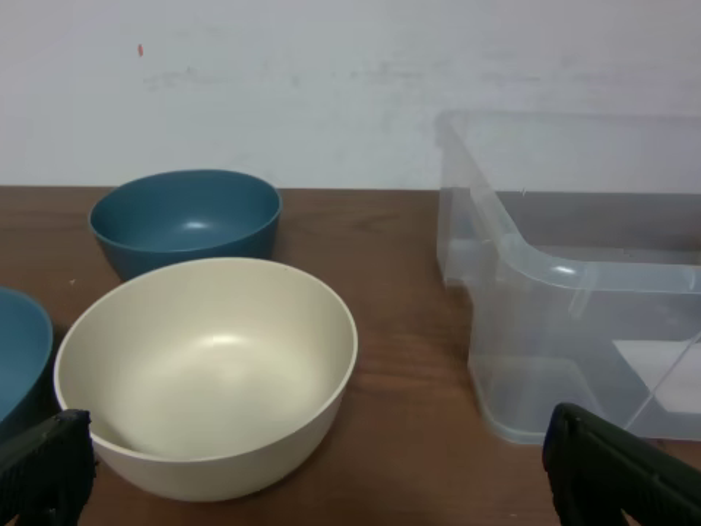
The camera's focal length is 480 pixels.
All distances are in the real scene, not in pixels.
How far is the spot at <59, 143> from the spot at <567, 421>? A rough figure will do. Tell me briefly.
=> Straight line: 65 cm.
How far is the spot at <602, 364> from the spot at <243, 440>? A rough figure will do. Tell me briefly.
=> Straight line: 20 cm.
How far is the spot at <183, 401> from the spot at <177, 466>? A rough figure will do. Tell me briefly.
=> Straight line: 11 cm.
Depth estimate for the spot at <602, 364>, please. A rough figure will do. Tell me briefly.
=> 25 cm.
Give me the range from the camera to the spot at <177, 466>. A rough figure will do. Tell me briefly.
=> Around 20 cm.
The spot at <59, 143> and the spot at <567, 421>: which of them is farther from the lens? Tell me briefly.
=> the spot at <59, 143>
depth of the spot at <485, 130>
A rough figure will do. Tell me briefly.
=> 43 cm or so.
